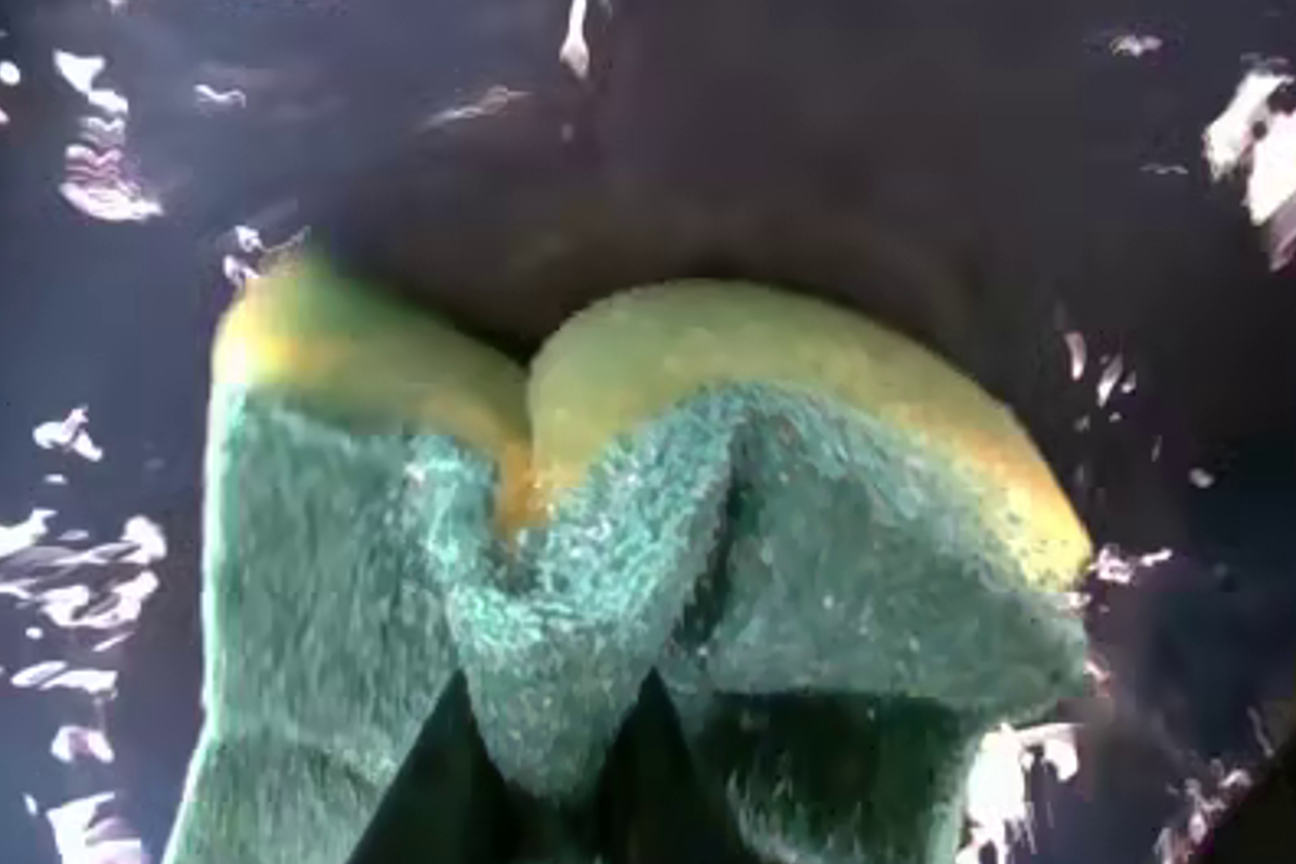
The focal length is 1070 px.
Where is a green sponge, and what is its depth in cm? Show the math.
Pixel: (738, 505)
Endpoints: (206, 593), (1082, 644)
Apparent size = sqrt((1082 - 206)**2 + (644 - 593)**2) = 877 px
Actual size ~ 7.6 cm
Distance from the camera = focal length * actual size / apparent size = 1070 * 7.6 / 877 = 9.3 cm
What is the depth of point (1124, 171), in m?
0.105
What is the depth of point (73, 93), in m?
0.103
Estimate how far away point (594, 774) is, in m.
0.077
